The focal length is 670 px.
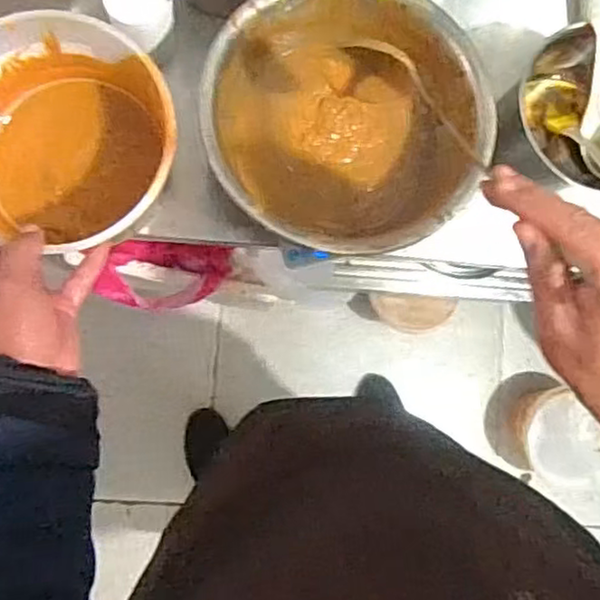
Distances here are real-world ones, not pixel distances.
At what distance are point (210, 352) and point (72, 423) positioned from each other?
0.94 meters

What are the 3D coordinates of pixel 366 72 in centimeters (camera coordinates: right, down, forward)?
(4.9, -17.0, 49.5)

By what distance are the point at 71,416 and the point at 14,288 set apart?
3.66 inches

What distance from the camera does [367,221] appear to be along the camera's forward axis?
61.5 cm

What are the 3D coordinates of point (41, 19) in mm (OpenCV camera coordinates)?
(-207, -224, 524)

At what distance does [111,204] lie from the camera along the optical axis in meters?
0.61

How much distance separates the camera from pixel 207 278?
98.5 cm

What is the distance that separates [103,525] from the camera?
51.61 inches

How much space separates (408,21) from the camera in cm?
56.7

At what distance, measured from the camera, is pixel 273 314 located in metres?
1.39

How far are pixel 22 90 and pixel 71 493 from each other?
0.34 m

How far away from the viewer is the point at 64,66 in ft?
1.85

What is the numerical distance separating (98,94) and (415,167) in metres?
0.29

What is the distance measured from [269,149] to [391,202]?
0.397 ft

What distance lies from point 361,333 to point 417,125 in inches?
32.73

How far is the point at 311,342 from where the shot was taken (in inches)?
55.36

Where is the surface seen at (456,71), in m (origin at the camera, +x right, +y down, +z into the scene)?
(0.131, -0.193, 0.558)

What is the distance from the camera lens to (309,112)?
1.983 ft
